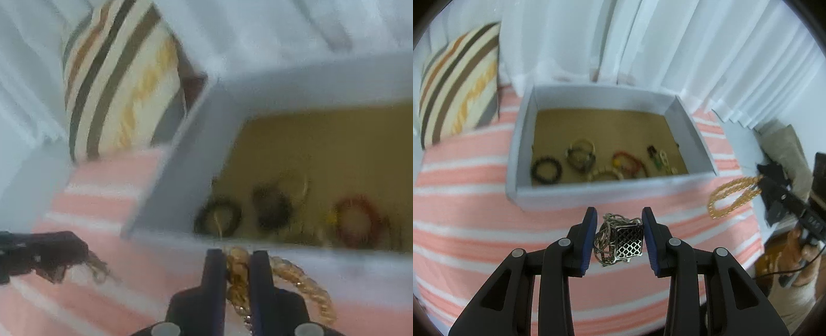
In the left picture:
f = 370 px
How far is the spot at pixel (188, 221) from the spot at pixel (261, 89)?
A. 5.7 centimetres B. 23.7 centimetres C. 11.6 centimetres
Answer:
B
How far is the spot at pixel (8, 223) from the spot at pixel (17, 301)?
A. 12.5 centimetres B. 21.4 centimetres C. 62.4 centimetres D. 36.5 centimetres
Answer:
D
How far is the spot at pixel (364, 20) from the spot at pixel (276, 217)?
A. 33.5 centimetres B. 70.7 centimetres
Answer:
A
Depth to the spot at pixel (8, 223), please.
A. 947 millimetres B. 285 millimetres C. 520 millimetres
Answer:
A
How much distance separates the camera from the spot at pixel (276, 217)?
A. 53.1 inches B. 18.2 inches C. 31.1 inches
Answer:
B
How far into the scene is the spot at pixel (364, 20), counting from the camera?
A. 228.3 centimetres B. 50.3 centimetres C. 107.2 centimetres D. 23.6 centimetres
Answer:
B
